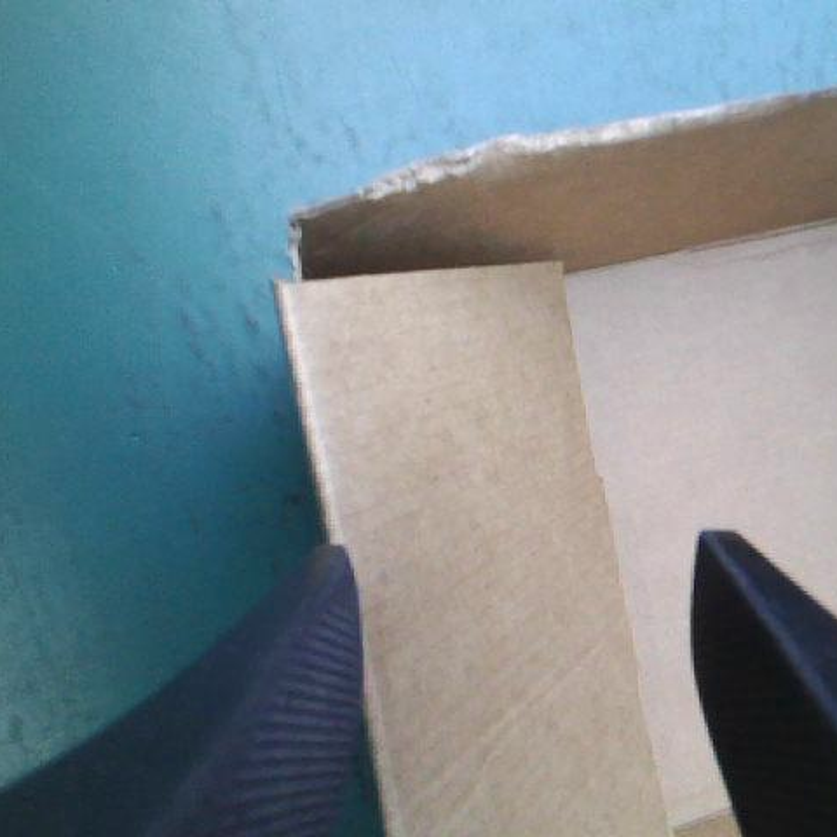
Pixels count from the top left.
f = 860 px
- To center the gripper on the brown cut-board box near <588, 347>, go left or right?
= right
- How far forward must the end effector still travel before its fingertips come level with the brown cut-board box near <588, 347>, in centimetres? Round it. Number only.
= 14
